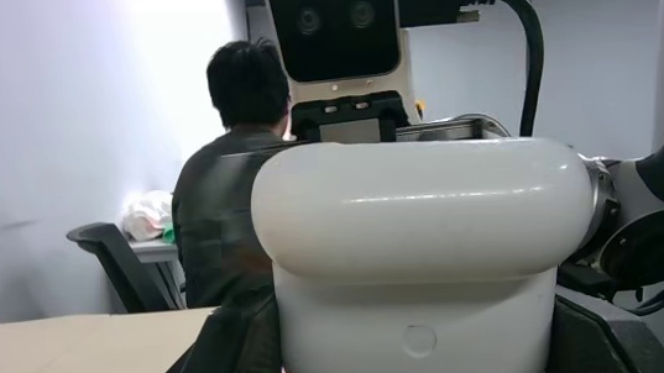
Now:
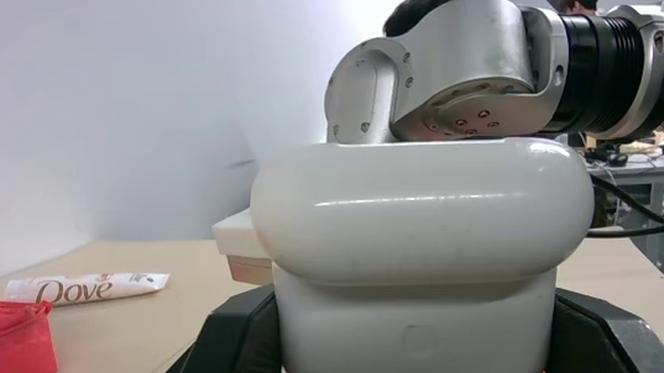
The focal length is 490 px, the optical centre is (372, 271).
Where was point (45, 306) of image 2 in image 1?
out of view
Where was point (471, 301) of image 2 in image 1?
moved
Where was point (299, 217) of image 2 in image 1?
moved
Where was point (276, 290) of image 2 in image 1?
on the gripper
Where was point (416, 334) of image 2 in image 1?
moved
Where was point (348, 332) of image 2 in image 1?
moved
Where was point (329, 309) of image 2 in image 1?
moved
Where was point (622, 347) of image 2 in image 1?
on the gripper
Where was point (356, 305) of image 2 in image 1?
moved
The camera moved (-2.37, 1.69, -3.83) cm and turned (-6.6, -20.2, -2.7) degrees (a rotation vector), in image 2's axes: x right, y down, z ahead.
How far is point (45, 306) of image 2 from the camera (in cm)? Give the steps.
Match in image 1: out of view, so can't triangulate
Depth ≈ 39.7 cm
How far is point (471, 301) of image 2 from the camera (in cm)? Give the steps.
Match in image 1: it moved, so can't triangulate
Depth ≈ 8.0 cm
